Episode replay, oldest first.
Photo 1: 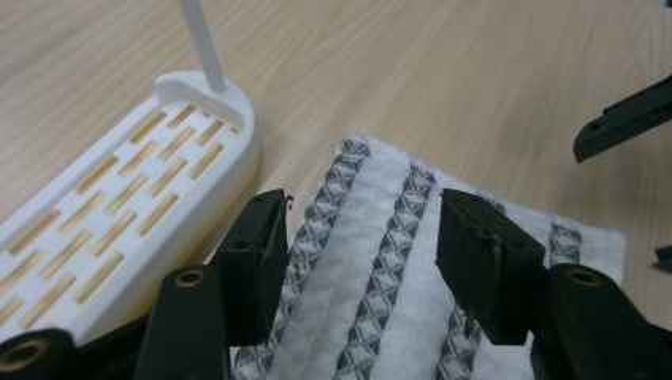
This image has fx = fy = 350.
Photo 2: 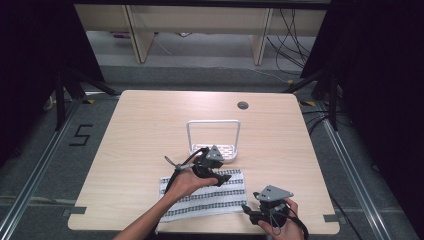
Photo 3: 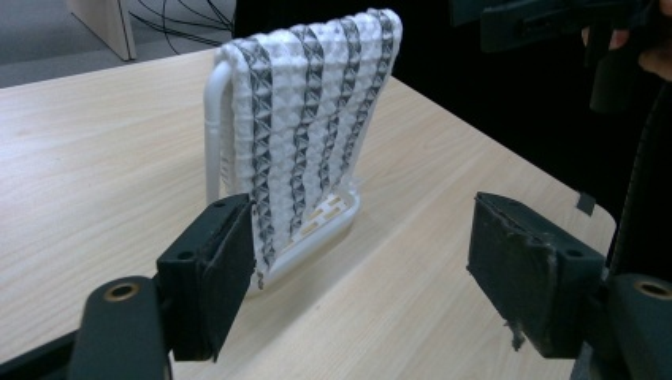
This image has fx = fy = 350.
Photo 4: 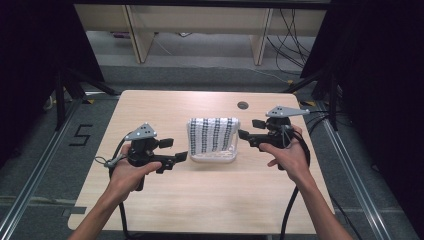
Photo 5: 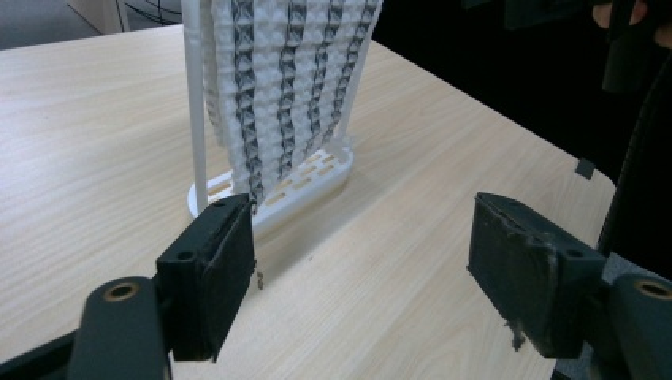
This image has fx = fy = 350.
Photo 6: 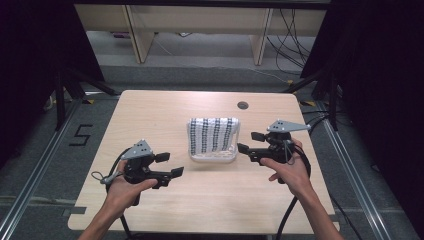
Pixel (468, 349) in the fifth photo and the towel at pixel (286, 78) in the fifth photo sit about 9 inches from each other.
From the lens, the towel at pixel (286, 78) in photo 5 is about 8 inches away.
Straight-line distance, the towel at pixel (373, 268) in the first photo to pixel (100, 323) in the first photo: 4 inches.
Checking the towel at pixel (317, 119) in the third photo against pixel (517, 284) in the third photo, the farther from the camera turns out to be the towel at pixel (317, 119) in the third photo.
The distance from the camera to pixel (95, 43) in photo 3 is 61 inches.
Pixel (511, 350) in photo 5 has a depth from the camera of 10 inches.
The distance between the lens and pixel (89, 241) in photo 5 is 10 inches.
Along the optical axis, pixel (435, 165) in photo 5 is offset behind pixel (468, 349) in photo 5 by 6 inches.
